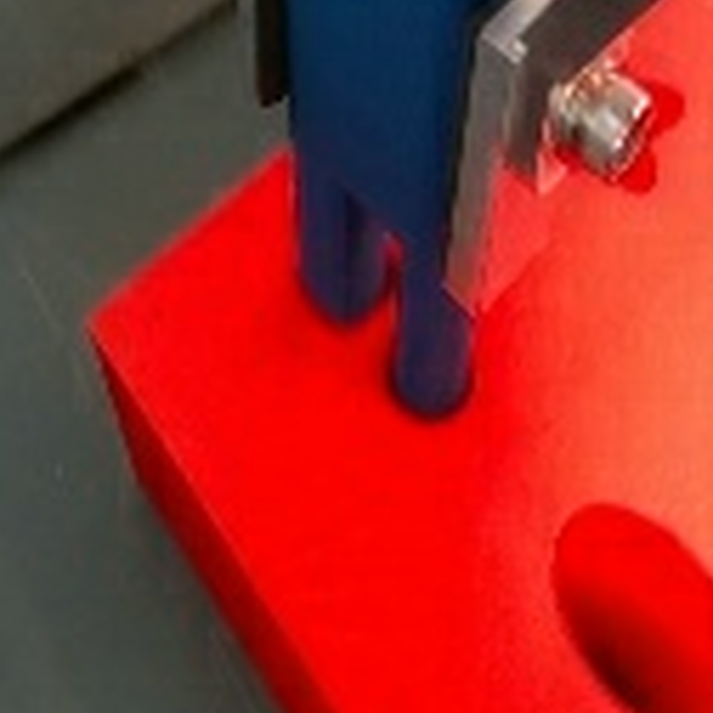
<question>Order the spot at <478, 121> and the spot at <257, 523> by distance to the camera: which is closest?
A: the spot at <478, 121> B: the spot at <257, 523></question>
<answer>A</answer>
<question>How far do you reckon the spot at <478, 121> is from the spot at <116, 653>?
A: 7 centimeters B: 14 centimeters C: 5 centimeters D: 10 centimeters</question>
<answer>B</answer>
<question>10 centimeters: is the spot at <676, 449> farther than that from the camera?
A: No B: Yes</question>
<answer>B</answer>
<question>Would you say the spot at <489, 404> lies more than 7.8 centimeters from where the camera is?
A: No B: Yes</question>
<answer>B</answer>
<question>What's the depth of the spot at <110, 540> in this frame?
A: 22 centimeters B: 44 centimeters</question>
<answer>A</answer>
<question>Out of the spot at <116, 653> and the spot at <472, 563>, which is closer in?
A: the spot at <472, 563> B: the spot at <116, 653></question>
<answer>A</answer>
